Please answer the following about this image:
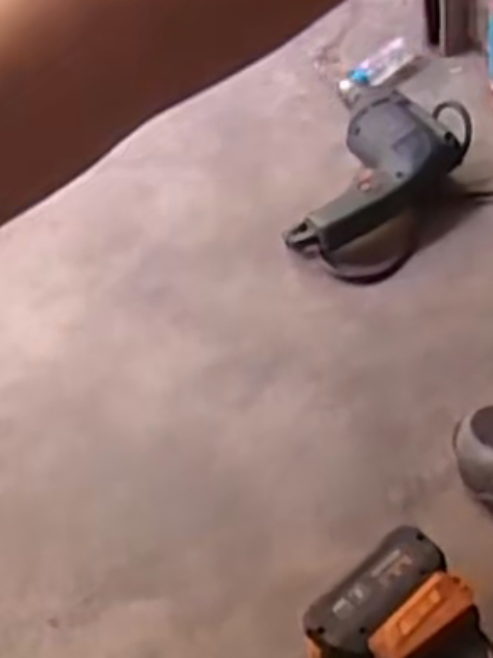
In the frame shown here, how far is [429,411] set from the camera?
0.940m

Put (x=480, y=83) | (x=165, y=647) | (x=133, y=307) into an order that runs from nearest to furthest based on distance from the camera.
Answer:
1. (x=165, y=647)
2. (x=133, y=307)
3. (x=480, y=83)

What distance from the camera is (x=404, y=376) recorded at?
0.982 meters

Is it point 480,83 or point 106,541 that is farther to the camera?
point 480,83

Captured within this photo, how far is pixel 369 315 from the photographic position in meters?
1.055

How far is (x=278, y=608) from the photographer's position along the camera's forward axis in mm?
829

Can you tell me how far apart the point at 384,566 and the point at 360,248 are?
413 mm

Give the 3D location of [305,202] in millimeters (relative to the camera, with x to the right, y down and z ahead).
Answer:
(66, -141, 1217)

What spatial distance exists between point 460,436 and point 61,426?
346 millimetres

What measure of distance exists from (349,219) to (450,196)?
13.5cm

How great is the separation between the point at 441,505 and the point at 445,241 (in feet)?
1.081

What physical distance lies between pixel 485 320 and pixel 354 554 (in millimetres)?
282

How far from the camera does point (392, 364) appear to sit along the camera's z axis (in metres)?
0.999

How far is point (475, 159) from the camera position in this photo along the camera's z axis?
3.883 feet

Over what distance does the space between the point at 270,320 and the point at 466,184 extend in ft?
0.927

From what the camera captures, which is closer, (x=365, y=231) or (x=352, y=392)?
(x=352, y=392)

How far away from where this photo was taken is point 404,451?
3.003 ft

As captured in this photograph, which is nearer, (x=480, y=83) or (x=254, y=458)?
(x=254, y=458)

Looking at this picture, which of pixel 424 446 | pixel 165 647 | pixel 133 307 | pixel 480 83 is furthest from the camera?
pixel 480 83

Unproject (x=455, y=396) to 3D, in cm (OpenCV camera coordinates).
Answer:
(18.1, 5.8, 94.4)

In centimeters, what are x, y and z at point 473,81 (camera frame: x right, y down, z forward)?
(28.2, -30.7, 133.8)

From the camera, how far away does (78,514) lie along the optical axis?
0.917 m

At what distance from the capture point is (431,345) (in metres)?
1.007
